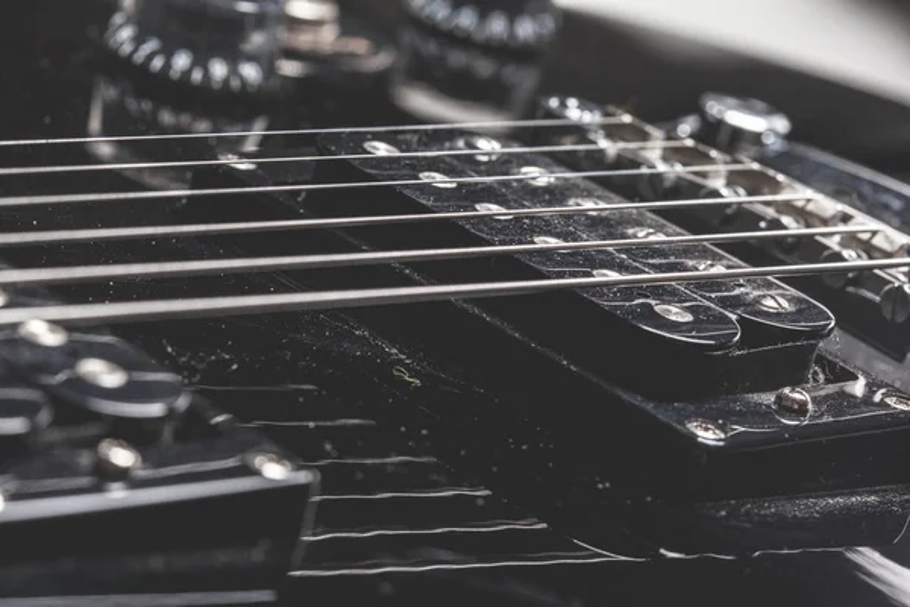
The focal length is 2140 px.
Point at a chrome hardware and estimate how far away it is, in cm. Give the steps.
Pixel: (740, 122)
Endpoints: (701, 116), (789, 131)
Size in pixels = √((789 - 701)² + (131 - 116)²) = 89 px
Physical size ≈ 1.4 cm
Distance = focal length × physical size / size in pixels = 2140 × 1.4 / 89 = 33.7 cm
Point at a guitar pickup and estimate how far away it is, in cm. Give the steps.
Pixel: (610, 308)
Endpoints: (323, 144), (806, 372)
Size in pixels = √((806 - 323)² + (372 - 144)²) = 534 px
Physical size ≈ 6.1 cm
Distance = focal length × physical size / size in pixels = 2140 × 6.1 / 534 = 24.4 cm
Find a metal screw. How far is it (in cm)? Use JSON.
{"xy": [575, 110], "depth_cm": 31.5}
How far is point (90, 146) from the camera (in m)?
0.283
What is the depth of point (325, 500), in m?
0.221
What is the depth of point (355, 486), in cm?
22.4
